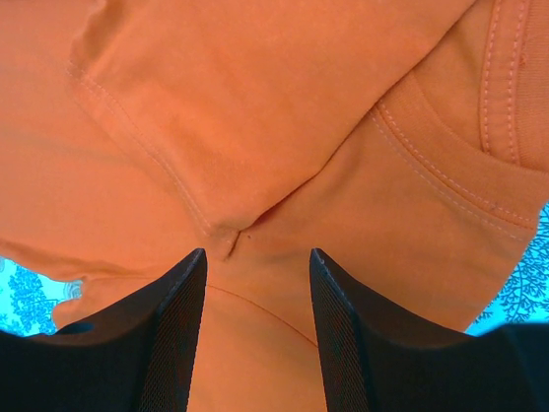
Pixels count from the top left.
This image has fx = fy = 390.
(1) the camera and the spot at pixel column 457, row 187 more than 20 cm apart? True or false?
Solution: False
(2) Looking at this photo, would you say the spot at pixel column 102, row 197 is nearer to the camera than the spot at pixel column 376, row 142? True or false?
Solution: False
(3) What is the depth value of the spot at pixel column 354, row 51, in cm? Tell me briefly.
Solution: About 16.7 cm.
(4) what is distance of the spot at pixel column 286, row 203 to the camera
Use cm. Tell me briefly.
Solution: The spot at pixel column 286, row 203 sits about 19.4 cm away.
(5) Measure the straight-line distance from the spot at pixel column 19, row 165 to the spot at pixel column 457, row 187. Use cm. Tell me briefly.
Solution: Just about 29.5 cm.
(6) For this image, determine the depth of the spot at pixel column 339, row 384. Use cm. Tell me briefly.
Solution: Roughly 9.2 cm.
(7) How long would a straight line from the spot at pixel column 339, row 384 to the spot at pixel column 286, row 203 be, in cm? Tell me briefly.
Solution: About 11.1 cm apart.
